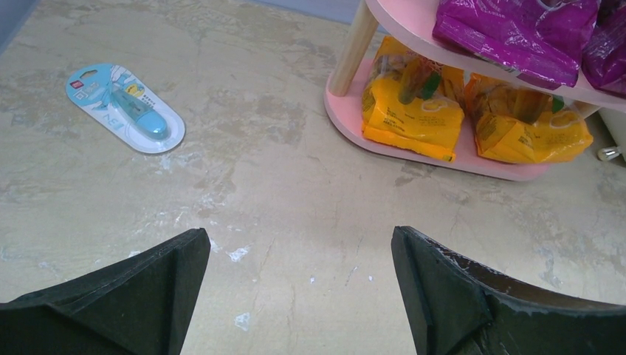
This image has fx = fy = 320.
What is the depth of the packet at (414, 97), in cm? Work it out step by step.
Physical size ≈ 13.3 cm
Opposite edges: (367, 84), (462, 111)
Apparent size = √((462 - 367)² + (111 - 84)²) = 99 px
Depth = focal length × physical size / apparent size = 320 × 13.3 / 99 = 43.0 cm
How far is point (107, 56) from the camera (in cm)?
43.5
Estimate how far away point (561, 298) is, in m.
0.069
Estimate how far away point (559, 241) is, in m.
0.473
